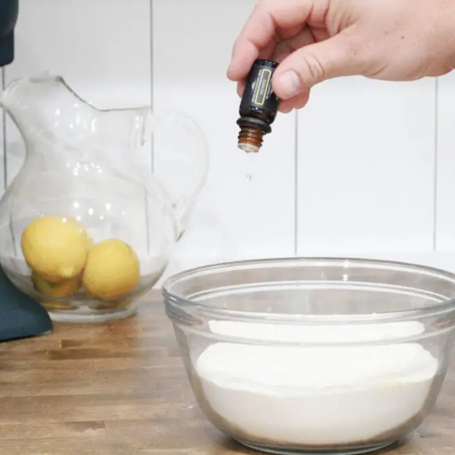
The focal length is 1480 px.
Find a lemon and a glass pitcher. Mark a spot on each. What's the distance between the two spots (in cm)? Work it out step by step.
Lemon: at (55, 247), depth ≈ 133.6 cm
Glass pitcher: at (88, 202), depth ≈ 137.5 cm
Offset across the image ≈ 4.7 cm
Depth offset = 137.5 − 133.6 = 3.9 cm
Total distance = √(offset across the image² + depth offset²) = √(4.7² + 3.9²) = 6.1 cm
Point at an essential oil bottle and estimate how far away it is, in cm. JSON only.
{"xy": [257, 106], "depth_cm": 104.8}
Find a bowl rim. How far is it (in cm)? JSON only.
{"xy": [319, 318], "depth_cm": 98.6}
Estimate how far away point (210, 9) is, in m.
1.54
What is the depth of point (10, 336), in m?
1.32
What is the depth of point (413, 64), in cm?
110.2
